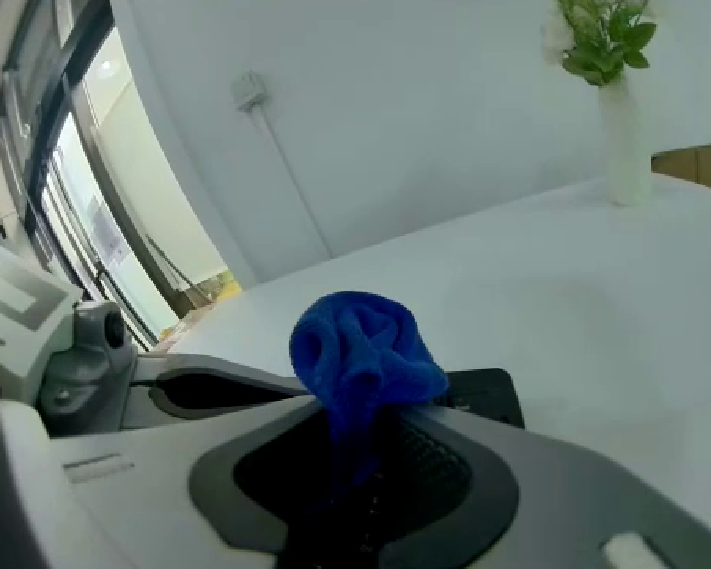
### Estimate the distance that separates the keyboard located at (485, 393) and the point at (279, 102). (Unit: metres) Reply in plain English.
The estimated distance from the point at (279, 102) to the keyboard located at (485, 393) is 0.721 m.

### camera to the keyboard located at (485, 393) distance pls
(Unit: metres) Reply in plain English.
The camera is separated from the keyboard located at (485, 393) by 0.117 m.

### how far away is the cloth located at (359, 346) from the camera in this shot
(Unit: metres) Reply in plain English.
The distance between the camera and the cloth located at (359, 346) comes out to 0.097 m.

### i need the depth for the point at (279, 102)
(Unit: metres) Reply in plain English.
The point at (279, 102) appears at a camera distance of 0.514 m.

